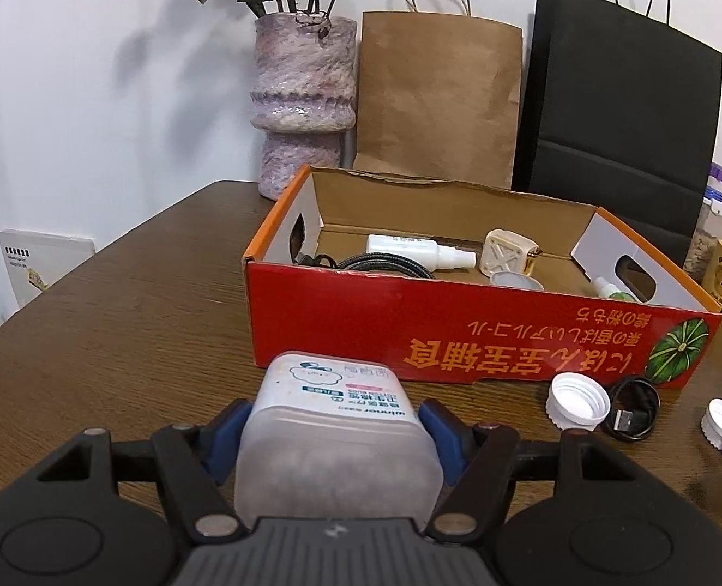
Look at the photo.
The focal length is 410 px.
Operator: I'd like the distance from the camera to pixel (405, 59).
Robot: 44.4 cm
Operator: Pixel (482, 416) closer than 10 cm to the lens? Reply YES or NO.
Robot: NO
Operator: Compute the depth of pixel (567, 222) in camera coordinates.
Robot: 40.8 cm
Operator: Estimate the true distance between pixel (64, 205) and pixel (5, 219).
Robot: 29.7 cm
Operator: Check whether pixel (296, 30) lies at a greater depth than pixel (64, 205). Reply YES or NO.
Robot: NO
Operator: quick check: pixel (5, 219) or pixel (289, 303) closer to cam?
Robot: pixel (289, 303)
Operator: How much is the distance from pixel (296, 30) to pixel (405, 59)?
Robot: 14.1 cm
